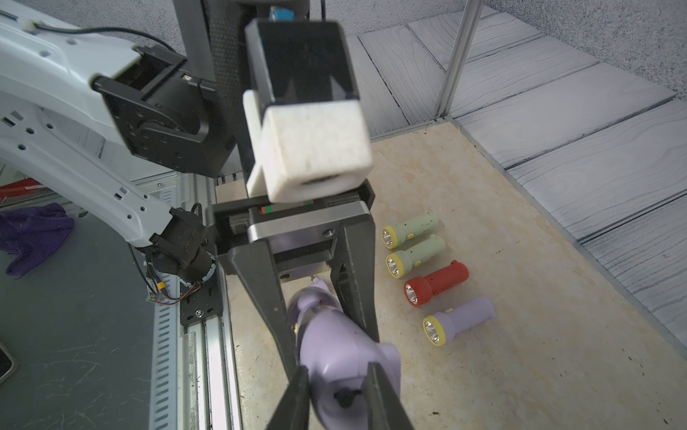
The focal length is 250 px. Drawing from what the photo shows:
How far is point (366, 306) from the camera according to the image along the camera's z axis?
137 mm

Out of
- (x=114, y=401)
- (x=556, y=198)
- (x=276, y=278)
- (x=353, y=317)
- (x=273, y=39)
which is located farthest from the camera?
(x=556, y=198)

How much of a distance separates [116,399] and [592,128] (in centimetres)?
94.4

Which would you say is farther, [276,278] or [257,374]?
[257,374]

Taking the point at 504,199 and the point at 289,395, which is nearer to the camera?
the point at 289,395

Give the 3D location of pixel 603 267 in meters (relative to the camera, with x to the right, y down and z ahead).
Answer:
(0.512, 0.096, 0.487)

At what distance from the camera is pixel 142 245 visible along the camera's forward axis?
359mm

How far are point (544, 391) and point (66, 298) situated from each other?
85.3 centimetres

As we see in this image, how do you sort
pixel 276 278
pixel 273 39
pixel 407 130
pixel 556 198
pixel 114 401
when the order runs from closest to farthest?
pixel 273 39, pixel 276 278, pixel 114 401, pixel 556 198, pixel 407 130

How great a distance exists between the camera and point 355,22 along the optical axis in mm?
569

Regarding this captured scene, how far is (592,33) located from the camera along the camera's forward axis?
472 millimetres

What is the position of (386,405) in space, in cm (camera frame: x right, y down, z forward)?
(1.2, 5.1, 6.9)

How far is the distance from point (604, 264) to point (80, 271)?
105.3 centimetres

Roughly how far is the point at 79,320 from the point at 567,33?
1051mm

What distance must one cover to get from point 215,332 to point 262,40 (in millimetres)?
472

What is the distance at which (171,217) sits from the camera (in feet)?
1.235

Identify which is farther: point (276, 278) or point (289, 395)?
point (276, 278)

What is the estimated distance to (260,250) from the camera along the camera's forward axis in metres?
0.126

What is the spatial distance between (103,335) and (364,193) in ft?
1.807

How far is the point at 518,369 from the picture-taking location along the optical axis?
38.7cm

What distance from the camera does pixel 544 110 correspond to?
0.558m

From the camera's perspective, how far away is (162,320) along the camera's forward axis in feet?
1.420

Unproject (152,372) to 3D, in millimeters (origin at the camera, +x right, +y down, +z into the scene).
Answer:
(-315, 240, 386)
